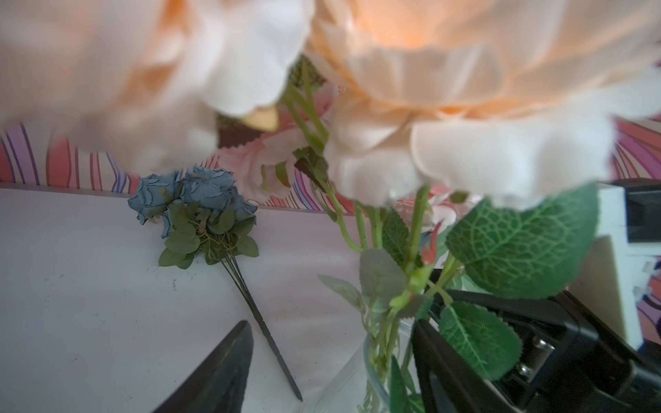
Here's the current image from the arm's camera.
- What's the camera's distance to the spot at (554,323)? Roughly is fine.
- 13cm
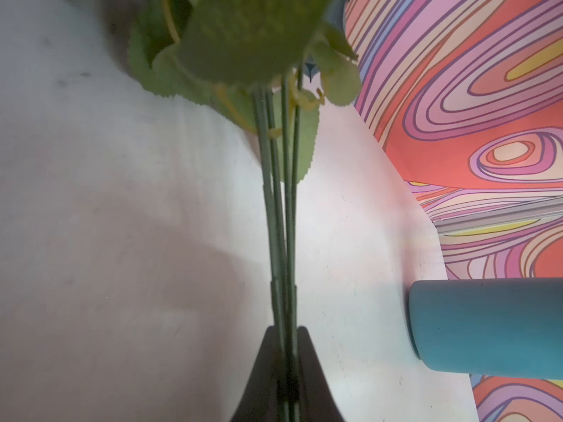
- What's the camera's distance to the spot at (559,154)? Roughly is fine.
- 45cm
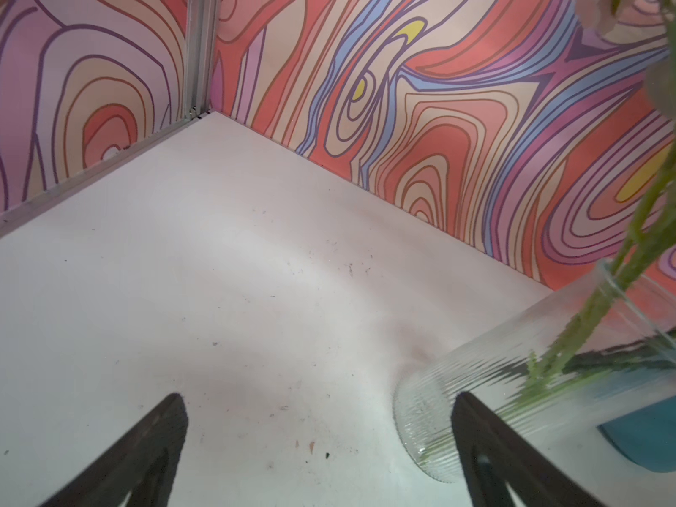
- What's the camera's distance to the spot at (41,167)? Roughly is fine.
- 30cm
